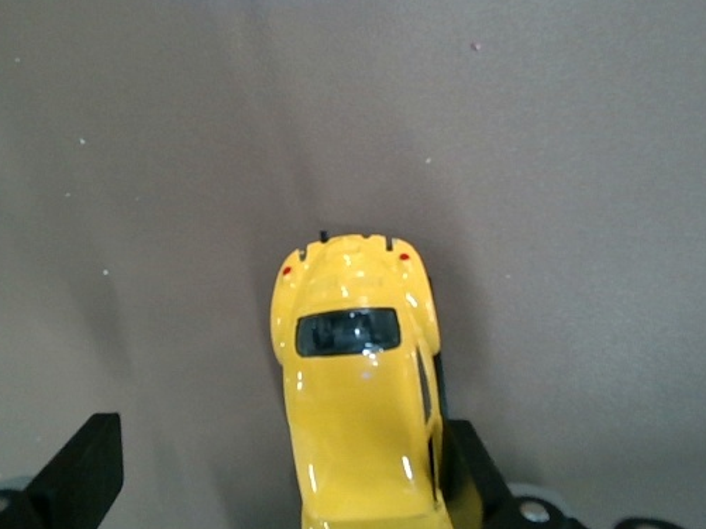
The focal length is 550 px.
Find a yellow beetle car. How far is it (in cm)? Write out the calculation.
Location: (354, 320)
Endpoints: (287, 407), (439, 394)
Size in the image = sqrt((439 - 287)**2 + (407 - 394)**2) = 153 px
Actual size ~ 4.0 cm
Distance = focal length * actual size / size in the image = 550 * 4.0 / 153 = 14.4 cm
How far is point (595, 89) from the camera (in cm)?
14.4
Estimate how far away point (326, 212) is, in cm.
16.0
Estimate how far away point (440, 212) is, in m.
0.155
